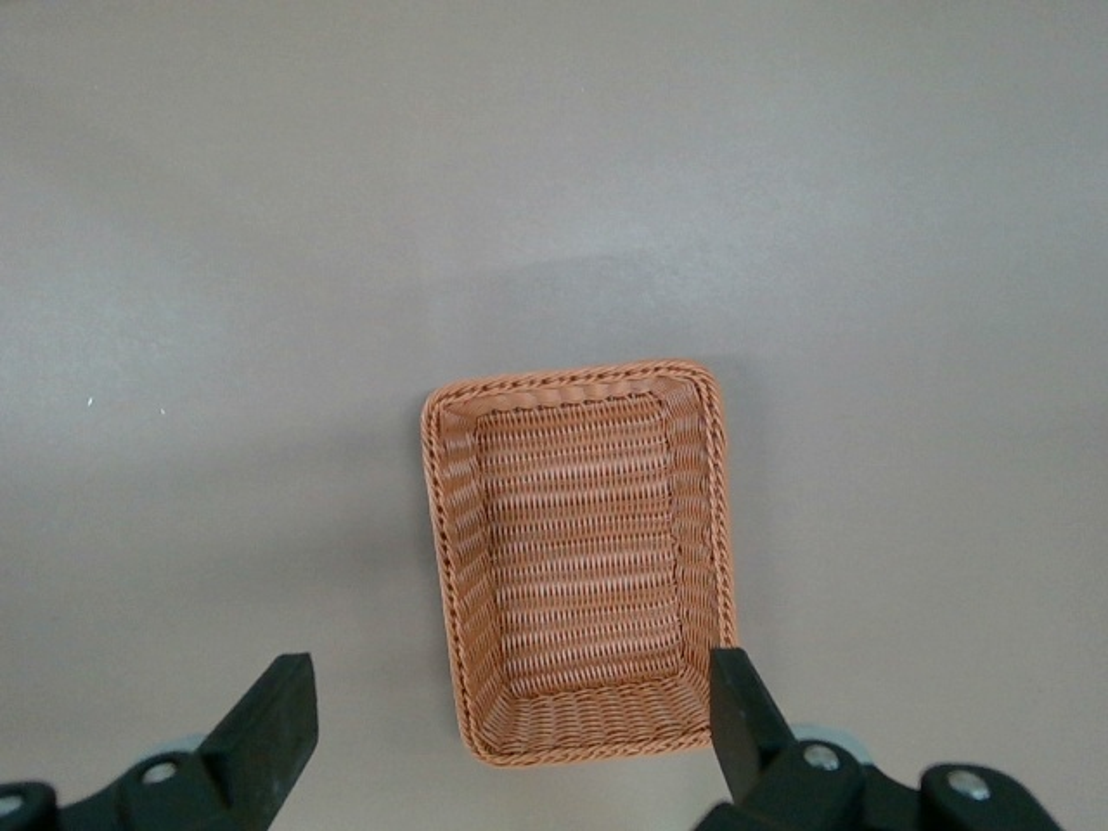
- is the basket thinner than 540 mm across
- yes
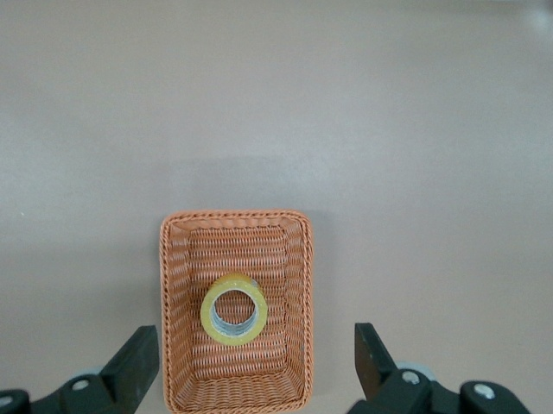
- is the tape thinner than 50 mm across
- no
